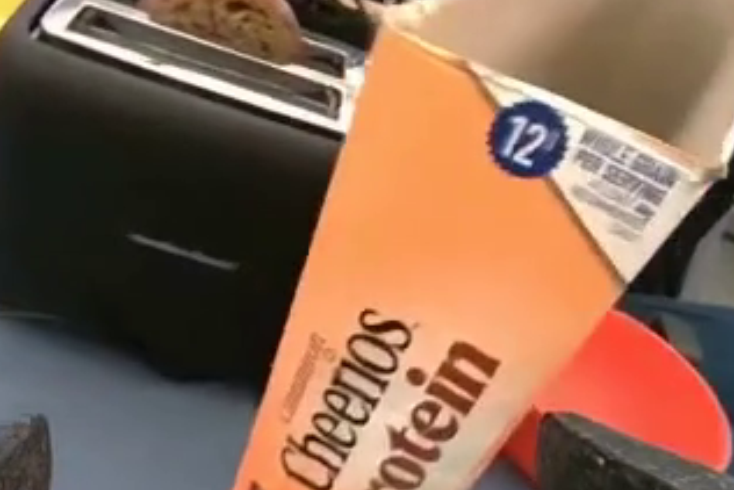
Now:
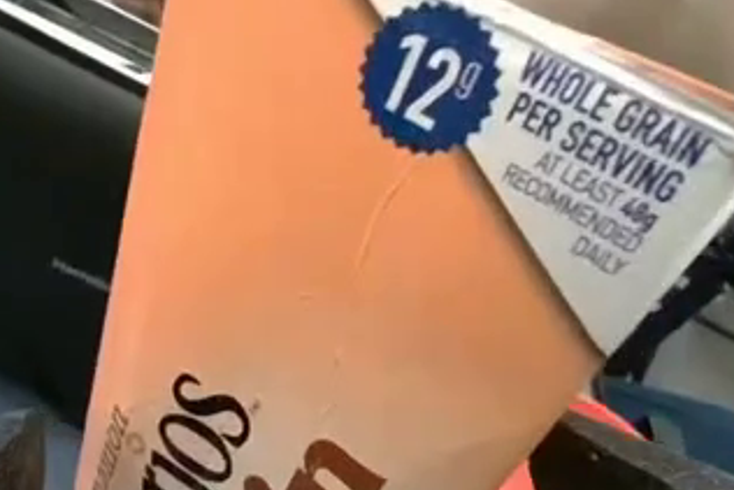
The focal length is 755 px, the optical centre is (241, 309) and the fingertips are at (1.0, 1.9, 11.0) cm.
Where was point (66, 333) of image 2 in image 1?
[152, 297]
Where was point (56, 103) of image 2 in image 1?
[125, 110]
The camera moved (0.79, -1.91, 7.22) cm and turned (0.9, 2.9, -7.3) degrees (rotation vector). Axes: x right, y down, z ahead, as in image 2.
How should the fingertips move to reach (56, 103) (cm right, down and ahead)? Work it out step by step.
In image 1: (125, 110)
Lens distortion: small
Corrected for the turn = (125, 110) rotated by (-0.9, -2.9, 7.3) degrees = (112, 105)
Disparity in x = 112 − 56 = 56 px
Pixels from centre = 112 − 241 = -129 px
Depth = (focal length × move right − pixels from centre × move ahead) ÷ disparity = (755 × 0.79 − (-129) × 7.22) ÷ 56 = (596.45 − (-931.38)) ÷ 56 = 1527.83 ÷ 56 = 27.3 cm
Right of the camera = (x − centre x) × depth ÷ focal length = (56 − 241) × 27.3 ÷ 755 = -6.7 cm
Down from the camera = (y − centre y) × depth ÷ focal length = (103 − 309) × 27.3 ÷ 755 = -7.4 cm
Offset = (right, down, depth) − fingertips = (-6.7, -7.4, 27.3) − (1.0, 1.9, 11.0) = (-7.7, -9.3, 16.3) cm
Would closing now pinch that exact spot? no
